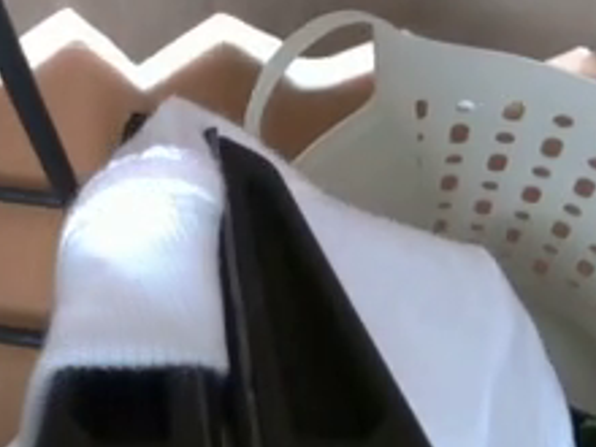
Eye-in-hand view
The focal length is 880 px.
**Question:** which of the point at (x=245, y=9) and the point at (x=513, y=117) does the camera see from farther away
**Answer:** point at (x=245, y=9)

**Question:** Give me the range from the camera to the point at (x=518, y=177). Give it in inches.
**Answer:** 30.3

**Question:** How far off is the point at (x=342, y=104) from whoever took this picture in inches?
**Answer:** 41.5

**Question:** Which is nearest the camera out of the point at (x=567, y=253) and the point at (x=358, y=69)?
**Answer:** point at (x=567, y=253)

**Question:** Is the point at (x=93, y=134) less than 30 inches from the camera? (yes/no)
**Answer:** no

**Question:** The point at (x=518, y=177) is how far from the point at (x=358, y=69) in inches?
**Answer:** 13.5

